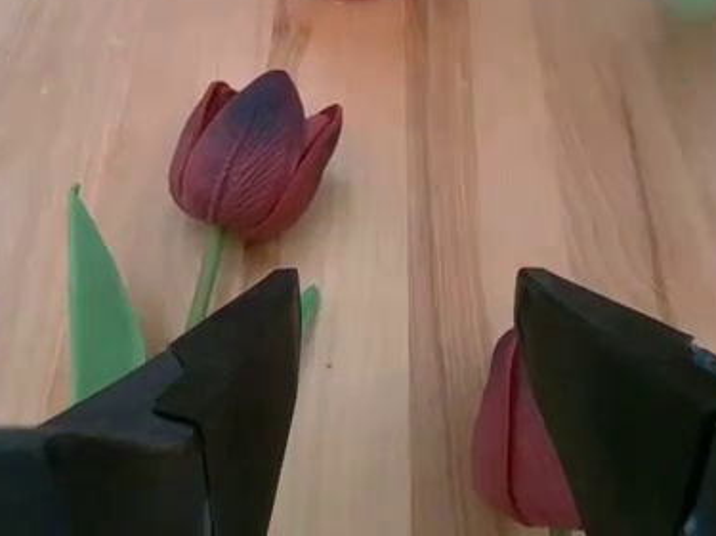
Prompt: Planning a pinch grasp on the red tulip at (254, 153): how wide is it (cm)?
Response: 4 centimeters

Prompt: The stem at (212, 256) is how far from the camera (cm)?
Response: 18 centimeters

